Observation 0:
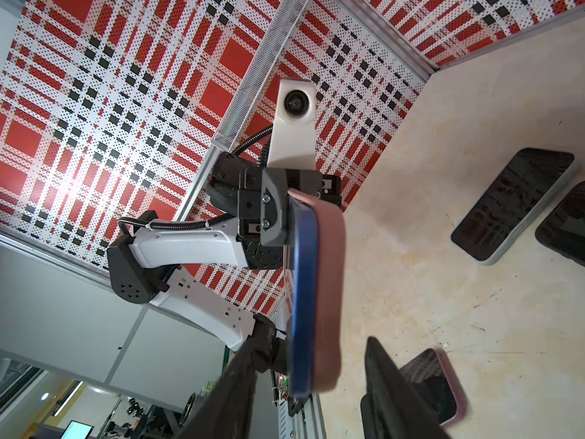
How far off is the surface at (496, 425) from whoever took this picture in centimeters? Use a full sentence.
Along the camera's viewing axis, the surface at (496, 425) is 21.9 cm out.
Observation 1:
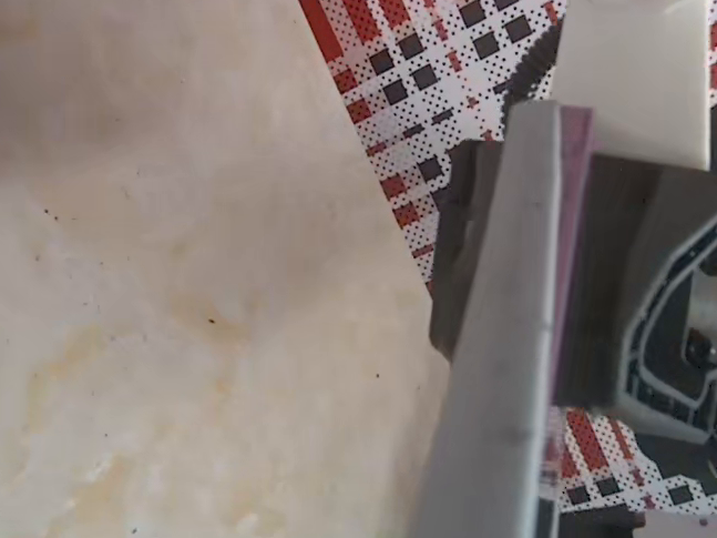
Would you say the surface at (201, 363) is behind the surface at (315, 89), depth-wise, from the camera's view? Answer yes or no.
No
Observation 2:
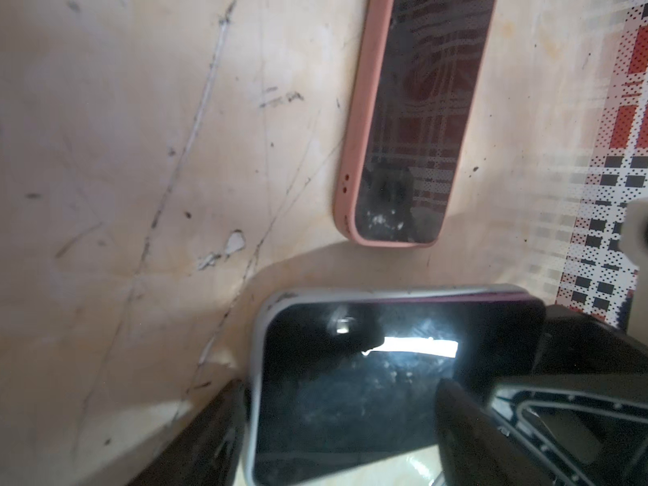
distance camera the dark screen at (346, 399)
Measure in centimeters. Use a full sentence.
From the viewpoint of this photo, the dark screen at (346, 399) is 10.7 cm away.
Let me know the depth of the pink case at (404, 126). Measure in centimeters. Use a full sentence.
The pink case at (404, 126) lies at roughly 11.0 cm from the camera.
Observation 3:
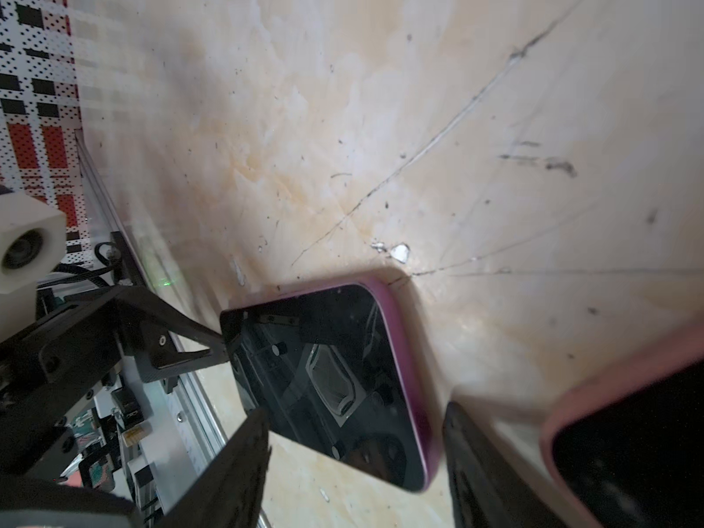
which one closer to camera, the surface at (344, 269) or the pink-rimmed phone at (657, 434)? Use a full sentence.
Measured from the camera, the closer of the surface at (344, 269) and the pink-rimmed phone at (657, 434) is the pink-rimmed phone at (657, 434).
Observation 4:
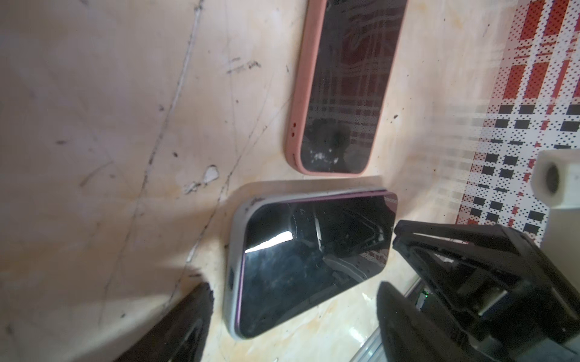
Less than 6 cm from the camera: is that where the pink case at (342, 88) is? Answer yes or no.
No
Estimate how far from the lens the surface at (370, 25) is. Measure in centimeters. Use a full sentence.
Judging by eye, the surface at (370, 25) is 11.4 cm from the camera.
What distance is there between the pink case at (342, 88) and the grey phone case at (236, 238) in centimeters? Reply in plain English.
Straight-line distance, the pink case at (342, 88) to the grey phone case at (236, 238): 9.2 cm.
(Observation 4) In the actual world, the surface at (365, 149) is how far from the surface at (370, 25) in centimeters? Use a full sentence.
Measured in 3D, the distance from the surface at (365, 149) to the surface at (370, 25) is 6.8 cm.
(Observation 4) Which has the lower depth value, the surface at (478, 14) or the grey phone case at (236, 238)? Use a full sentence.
Between the grey phone case at (236, 238) and the surface at (478, 14), the nearer to the camera turns out to be the grey phone case at (236, 238).
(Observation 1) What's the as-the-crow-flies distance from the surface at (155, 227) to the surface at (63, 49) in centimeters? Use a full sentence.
The Euclidean distance from the surface at (155, 227) to the surface at (63, 49) measures 9.6 cm.
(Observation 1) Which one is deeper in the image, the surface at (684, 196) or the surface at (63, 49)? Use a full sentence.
Of the pair the surface at (63, 49) and the surface at (684, 196), the one farther out is the surface at (63, 49).
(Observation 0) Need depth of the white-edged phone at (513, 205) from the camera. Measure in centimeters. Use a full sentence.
Relative to the camera, the white-edged phone at (513, 205) sits at a depth of 28.4 cm.
